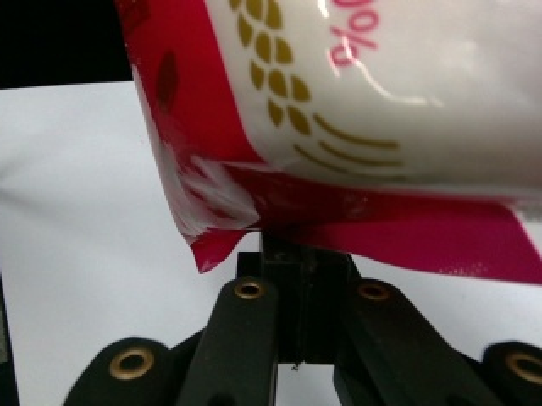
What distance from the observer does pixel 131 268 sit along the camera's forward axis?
0.711 ft

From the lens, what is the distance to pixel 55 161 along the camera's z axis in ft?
0.912

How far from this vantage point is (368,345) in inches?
2.44

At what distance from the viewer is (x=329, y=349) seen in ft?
0.263

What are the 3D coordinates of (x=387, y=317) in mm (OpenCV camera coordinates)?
(20, 20, 66)

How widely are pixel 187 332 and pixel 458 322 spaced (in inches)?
6.38

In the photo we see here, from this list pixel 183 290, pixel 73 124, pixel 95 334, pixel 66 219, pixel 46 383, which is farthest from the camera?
pixel 73 124

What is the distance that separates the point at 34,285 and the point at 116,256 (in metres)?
0.045

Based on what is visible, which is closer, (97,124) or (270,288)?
(270,288)

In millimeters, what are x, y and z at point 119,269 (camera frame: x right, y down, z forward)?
(-90, 40, 214)

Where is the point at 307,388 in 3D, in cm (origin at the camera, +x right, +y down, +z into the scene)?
(1.8, 9.0, 18.0)

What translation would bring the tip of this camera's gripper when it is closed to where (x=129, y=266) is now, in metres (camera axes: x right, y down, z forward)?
(-0.088, 0.032, 0.105)

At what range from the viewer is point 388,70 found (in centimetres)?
5.4

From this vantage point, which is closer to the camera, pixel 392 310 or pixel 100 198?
pixel 392 310

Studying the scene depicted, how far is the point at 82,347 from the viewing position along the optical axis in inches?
6.84

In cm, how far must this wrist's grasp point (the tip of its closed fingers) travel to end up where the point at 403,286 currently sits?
16.0

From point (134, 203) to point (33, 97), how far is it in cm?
17.5

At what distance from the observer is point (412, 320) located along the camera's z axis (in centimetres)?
6.5

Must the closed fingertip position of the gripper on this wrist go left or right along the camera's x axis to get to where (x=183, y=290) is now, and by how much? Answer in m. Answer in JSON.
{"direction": "left", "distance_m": 0.053}

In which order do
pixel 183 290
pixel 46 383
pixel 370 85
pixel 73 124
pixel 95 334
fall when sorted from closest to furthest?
pixel 370 85 → pixel 46 383 → pixel 95 334 → pixel 183 290 → pixel 73 124

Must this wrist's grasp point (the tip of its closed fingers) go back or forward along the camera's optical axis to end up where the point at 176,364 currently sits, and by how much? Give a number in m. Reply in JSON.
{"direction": "back", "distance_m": 0.054}

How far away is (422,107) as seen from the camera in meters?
0.053

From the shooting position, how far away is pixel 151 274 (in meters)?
0.214

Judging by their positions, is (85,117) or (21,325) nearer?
(21,325)

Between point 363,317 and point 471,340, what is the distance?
193mm

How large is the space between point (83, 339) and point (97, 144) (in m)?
0.180

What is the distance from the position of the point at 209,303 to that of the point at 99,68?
0.852 m
